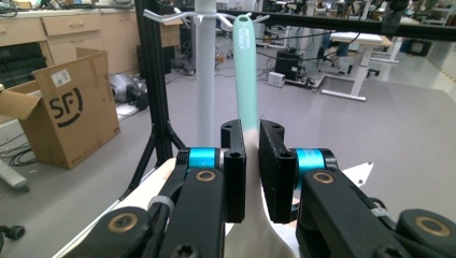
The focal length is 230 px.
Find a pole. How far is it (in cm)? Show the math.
Location: (205, 75)
Edges: (196, 73), (214, 73)
Size in the image = 214 - 196 = 18 px
Physical size ≈ 1.8 cm
Distance = focal length · physical size / size in the image = 230 · 1.8 / 18 = 23.0 cm
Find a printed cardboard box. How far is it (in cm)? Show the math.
Location: (65, 115)
Edges: (52, 66), (94, 152)
Size in the image = √((94 - 52)² + (152 - 66)²) = 96 px
Physical size ≈ 63.8 cm
Distance = focal length · physical size / size in the image = 230 · 63.8 / 96 = 152.9 cm
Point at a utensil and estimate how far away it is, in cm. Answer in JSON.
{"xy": [245, 69], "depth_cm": 11.4}
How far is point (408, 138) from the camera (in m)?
1.99
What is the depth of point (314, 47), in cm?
291.9
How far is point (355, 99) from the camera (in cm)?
268.9
